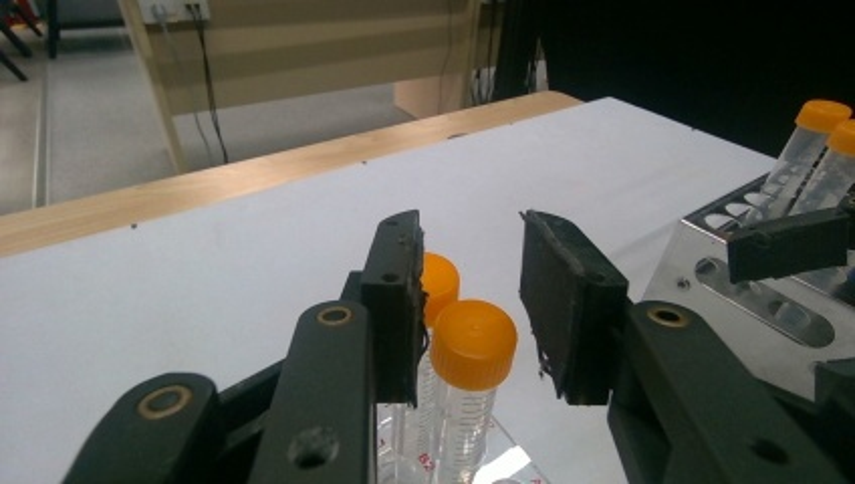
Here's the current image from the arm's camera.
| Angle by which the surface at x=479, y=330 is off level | 4° |
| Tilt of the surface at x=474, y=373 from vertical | 11° |
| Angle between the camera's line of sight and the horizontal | 37° |
